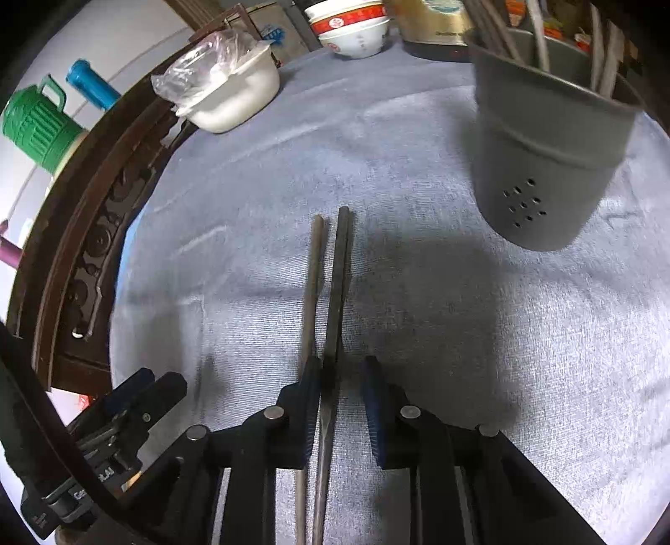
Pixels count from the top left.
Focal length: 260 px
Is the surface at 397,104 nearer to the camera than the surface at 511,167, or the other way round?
the surface at 511,167
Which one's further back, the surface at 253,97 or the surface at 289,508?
the surface at 253,97
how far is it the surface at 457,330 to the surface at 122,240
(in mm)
524 mm
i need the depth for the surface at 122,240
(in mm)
341 mm
